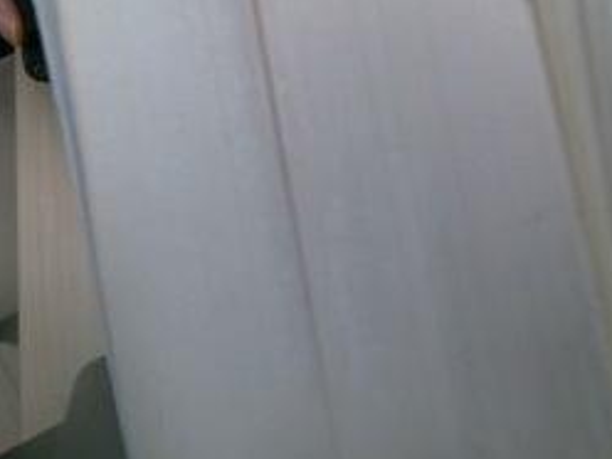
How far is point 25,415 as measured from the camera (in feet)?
0.88

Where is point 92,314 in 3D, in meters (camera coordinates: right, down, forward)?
(-0.114, 0.045, 0.280)

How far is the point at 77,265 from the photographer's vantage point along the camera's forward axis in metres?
0.29

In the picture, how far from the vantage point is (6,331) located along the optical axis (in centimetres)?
42.8

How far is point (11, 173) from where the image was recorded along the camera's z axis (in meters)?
0.39

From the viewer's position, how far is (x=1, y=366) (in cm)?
38.5

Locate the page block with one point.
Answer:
[378,262]

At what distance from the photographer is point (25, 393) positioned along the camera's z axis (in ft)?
0.89

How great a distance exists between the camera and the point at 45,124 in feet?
1.01

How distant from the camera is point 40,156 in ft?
0.99
